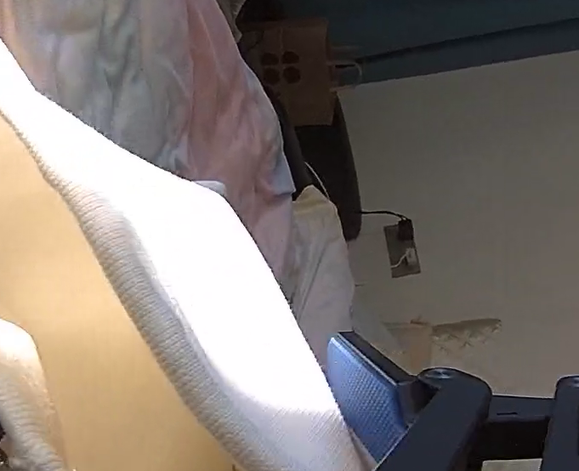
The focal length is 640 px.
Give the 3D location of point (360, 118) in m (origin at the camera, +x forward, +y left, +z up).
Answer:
(2.152, -0.248, 0.397)

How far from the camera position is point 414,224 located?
1925 mm

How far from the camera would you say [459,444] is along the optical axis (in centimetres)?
8.3

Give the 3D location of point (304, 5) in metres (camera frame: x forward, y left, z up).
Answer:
(1.850, -0.060, 0.697)

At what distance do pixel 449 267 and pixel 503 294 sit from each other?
0.604 feet

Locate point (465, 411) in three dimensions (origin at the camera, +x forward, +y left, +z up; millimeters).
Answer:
(93, -28, -27)

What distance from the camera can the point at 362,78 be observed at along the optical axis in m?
2.17

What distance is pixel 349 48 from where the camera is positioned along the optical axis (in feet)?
6.71

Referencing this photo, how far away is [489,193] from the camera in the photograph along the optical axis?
1.92 metres

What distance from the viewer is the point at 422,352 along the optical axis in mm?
1602

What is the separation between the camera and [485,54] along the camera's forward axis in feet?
7.07

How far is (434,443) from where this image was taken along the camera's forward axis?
83mm

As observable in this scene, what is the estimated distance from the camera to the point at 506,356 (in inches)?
65.45
